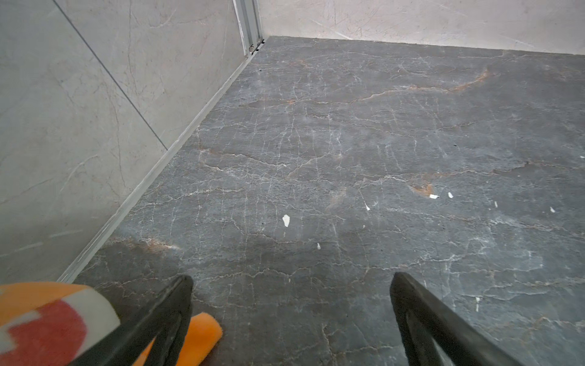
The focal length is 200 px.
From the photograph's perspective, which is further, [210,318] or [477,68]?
[477,68]

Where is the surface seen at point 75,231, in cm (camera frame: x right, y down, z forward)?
(-22.1, 5.4, 20.8)

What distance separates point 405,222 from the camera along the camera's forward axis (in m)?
0.166

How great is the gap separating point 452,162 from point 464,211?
49mm

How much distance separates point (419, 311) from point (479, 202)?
14.5cm

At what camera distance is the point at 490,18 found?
301 mm

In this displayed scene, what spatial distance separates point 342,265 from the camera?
0.151 metres

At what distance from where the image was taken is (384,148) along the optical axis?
21.1cm

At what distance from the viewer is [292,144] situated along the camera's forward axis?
226 mm

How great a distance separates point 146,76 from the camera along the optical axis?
252mm

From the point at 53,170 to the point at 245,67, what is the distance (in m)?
0.260

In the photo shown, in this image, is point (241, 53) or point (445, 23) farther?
point (241, 53)

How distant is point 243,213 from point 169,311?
10.5cm

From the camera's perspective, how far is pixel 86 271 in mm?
164

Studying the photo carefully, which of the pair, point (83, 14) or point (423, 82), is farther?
point (423, 82)

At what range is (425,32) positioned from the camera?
336 millimetres

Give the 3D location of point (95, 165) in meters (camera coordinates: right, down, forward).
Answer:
(-0.210, -0.009, 0.218)

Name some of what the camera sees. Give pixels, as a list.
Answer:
- orange plush fish (47,317)
